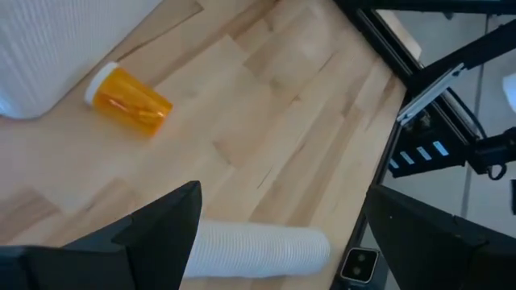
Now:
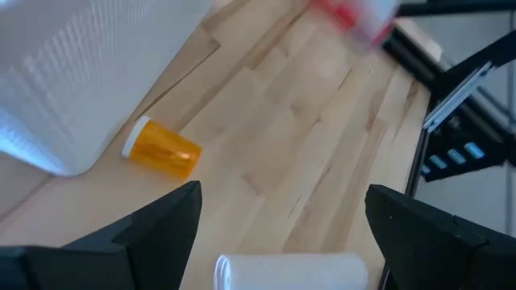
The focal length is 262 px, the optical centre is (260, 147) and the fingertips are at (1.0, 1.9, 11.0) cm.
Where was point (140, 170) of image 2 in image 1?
[102, 120]
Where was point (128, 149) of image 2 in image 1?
[91, 96]
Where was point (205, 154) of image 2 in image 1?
[175, 113]
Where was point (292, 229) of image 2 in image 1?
[260, 201]
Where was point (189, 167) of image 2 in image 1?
[158, 125]
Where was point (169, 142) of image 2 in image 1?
[138, 94]
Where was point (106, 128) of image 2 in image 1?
[67, 69]
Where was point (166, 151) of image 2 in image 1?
[134, 105]
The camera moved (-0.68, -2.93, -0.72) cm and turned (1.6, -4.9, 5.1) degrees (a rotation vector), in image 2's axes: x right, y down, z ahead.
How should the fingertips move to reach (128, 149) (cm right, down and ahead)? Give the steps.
In image 1: (91, 96)
Lens distortion: small
Without the rotation = (91, 96) rotated by (-1.6, 4.9, -5.1) degrees = (118, 119)
Shift in y = 119 - 149 = -30 px
Pixels from centre = 119 - 147 = -28 px
Depth = (focal length * move down - pixels from centre * move ahead) / shift = (262 * (-2.93) - (-28) * (-0.72)) / (-30) = (-767.66 - 20.16) / (-30) = -787.82 / (-30) = 26.3 cm
Right of the camera = (x - centre x) * depth / focal length = (128 - 260) * 26.3 / 262 = -13.3 cm
Down from the camera = (y - centre y) * depth / focal length = (149 - 147) * 26.3 / 262 = 0.2 cm
From the fingertips = (right, down, depth) - fingertips = (-13.3, 0.2, 26.3) - (1.0, 1.9, 11.0) = (-14.3, -1.7, 15.3) cm
Would closing now pinch that exact spot? no
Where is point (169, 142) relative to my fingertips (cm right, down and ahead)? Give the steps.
In image 1: (138, 94)
Lens distortion: small
Without the rotation = (138, 94) rotated by (-1.6, 4.9, -5.1) degrees = (161, 113)
Shift in y = 113 - 142 = -29 px
Pixels from centre = 113 - 147 = -34 px
Depth = (focal length * move down - pixels from centre * move ahead) / shift = (262 * (-2.93) - (-34) * (-0.72)) / (-29) = (-767.66 - 24.48) / (-29) = -792.14 / (-29) = 27.3 cm
Right of the camera = (x - centre x) * depth / focal length = (169 - 260) * 27.3 / 262 = -9.5 cm
Down from the camera = (y - centre y) * depth / focal length = (142 - 147) * 27.3 / 262 = -0.5 cm
From the fingertips = (right, down, depth) - fingertips = (-9.5, -0.5, 27.3) - (1.0, 1.9, 11.0) = (-10.5, -2.4, 16.3) cm
Would closing now pinch that exact spot? no
